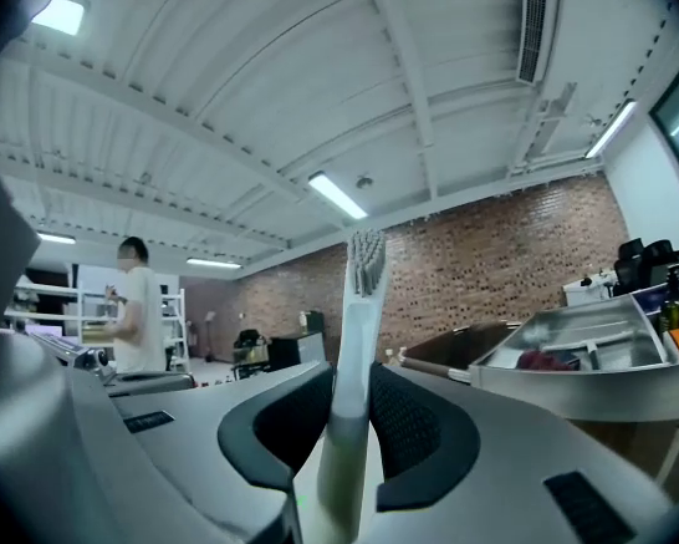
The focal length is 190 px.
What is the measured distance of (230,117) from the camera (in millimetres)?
1735

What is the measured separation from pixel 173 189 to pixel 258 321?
4997 mm

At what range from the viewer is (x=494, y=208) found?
3.20 m

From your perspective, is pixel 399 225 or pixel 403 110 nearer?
pixel 403 110

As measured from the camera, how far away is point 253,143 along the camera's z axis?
7.276 ft

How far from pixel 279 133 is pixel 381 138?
149.6 centimetres

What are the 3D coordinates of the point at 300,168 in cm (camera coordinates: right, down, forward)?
(-65.3, -171.2, 287.4)

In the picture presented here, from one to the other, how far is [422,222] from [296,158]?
2.95 m

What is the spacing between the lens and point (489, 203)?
326.1 cm

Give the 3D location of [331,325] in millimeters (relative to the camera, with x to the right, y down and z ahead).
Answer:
(-217, 1418, 4890)

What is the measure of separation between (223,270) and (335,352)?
17.296 feet

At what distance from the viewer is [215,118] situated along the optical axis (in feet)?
5.52

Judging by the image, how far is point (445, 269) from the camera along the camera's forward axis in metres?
3.62

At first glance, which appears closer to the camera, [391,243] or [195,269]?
[391,243]

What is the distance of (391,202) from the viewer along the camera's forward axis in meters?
4.39

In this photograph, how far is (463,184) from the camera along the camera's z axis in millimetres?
3613

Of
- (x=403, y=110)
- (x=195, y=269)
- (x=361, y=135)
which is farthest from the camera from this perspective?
(x=195, y=269)
